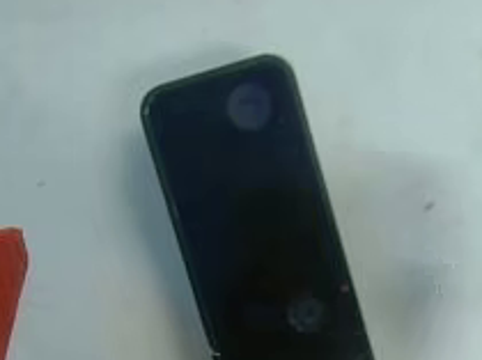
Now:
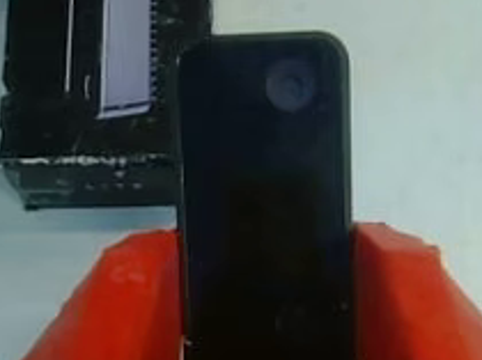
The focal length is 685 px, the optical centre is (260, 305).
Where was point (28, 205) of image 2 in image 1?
out of view
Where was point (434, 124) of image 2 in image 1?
out of view
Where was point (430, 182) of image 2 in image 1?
out of view
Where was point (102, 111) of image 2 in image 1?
out of view
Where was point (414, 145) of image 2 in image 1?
out of view
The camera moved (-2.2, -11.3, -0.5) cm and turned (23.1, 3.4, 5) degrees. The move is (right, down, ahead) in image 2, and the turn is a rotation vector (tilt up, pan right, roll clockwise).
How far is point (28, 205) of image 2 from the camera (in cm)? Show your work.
Same point in image 1: out of view, so can't triangulate
Depth by eye ≈ 18.2 cm
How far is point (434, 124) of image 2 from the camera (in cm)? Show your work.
Same point in image 1: out of view, so can't triangulate
Depth by eye ≈ 19.8 cm
